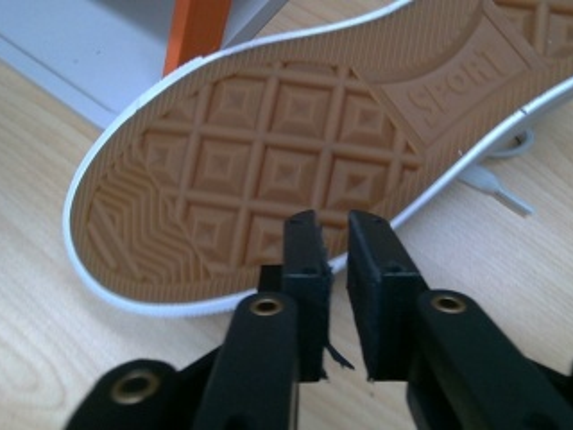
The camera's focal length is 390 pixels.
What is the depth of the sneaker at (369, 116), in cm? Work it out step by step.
Actual size ≈ 7.4 cm
Opposite edges: (336, 25), (406, 215)
Apparent size = √((406 - 336)² + (215 - 25)²) = 202 px
Depth = focal length × actual size / apparent size = 390 × 7.4 / 202 = 14.3 cm
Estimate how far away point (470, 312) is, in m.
0.07
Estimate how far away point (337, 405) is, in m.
0.16
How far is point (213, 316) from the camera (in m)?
0.17
